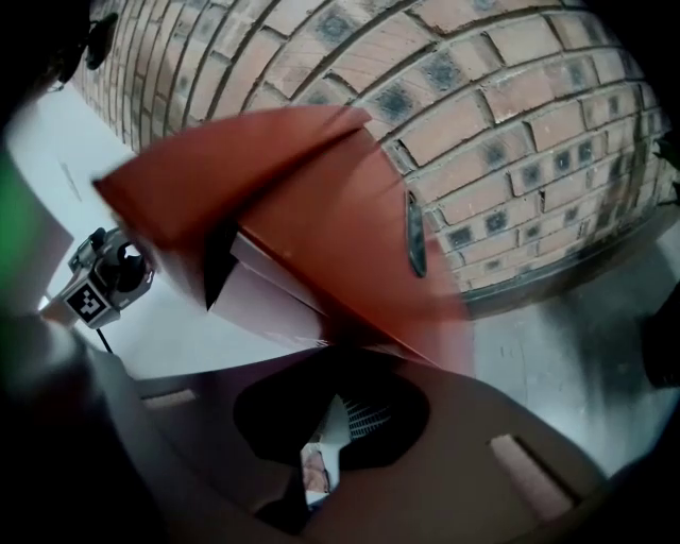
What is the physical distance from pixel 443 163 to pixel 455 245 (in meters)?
0.162

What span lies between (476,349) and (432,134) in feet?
1.737

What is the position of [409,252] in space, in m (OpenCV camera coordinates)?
(0.045, -0.011, 0.100)

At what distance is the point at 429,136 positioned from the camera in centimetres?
15.2

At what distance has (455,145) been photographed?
14.8cm

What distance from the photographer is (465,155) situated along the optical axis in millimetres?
153

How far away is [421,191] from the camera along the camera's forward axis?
0.213m

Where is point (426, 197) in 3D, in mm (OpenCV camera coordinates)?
(133, -111, 217)

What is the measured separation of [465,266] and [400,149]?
0.914 ft

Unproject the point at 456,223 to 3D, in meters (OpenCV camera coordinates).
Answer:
(0.200, -0.079, 0.235)

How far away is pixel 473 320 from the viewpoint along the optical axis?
40.1cm

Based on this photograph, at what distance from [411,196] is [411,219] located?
0.140 ft

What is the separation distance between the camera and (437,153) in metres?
0.165

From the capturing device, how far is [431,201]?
0.721 ft

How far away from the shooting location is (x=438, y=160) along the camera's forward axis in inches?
6.76

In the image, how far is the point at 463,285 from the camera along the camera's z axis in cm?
34.8
